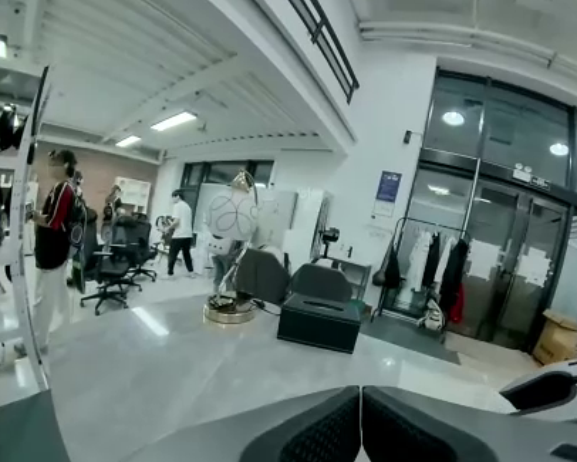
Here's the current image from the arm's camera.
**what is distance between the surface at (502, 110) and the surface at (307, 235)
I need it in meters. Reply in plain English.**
From the surface at (502, 110) to the surface at (307, 235) it is 3.78 meters.

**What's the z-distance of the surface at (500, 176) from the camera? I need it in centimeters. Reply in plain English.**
Along the camera's viewing axis, the surface at (500, 176) is 216 centimeters out.

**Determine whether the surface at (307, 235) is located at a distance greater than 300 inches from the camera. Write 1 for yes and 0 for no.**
0

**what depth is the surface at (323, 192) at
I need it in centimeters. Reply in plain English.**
The range from the camera to the surface at (323, 192) is 307 centimeters.

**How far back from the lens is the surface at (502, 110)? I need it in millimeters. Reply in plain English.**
The depth of the surface at (502, 110) is 2280 millimeters.

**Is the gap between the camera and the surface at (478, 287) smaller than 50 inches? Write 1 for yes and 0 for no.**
0

